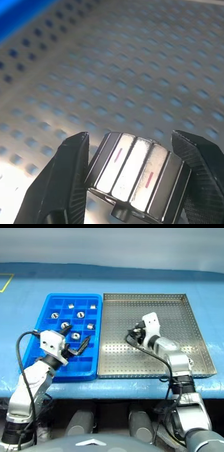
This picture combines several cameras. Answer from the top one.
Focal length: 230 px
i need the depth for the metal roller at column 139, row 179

Looking through the camera, the metal roller at column 139, row 179 is about 78 millimetres away.

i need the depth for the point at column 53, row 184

Looking through the camera, the point at column 53, row 184 is about 68 millimetres away.

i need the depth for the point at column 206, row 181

Looking through the camera, the point at column 206, row 181 is about 73 millimetres away.

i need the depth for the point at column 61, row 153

Looking through the camera, the point at column 61, row 153 is about 84 millimetres away.

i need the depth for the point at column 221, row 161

Looking through the camera, the point at column 221, row 161 is about 76 millimetres away.

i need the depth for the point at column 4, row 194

Looking through the camera, the point at column 4, row 194 is about 155 millimetres away.

